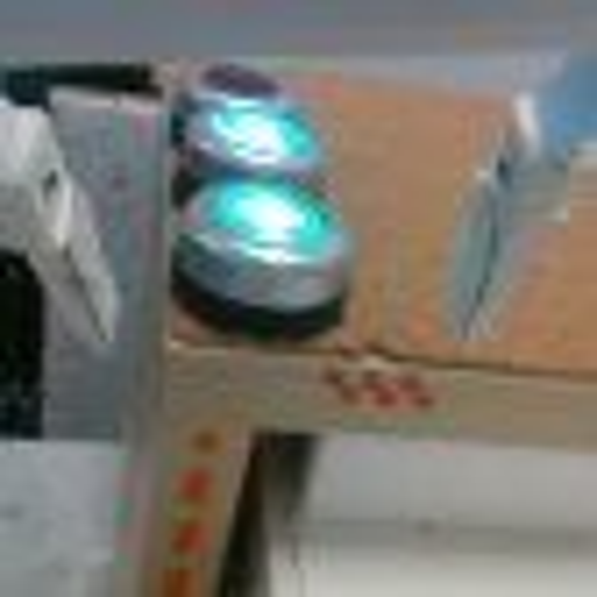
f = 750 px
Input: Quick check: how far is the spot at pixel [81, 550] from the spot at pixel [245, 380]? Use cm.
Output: About 49.5 centimeters apart.
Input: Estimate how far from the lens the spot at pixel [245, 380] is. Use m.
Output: The depth is 0.284 meters.
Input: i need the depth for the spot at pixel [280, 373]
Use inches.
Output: 11.2 inches, roughly.
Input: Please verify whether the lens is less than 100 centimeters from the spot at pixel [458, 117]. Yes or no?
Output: Yes.
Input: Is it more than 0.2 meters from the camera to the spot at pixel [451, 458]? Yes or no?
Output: Yes.
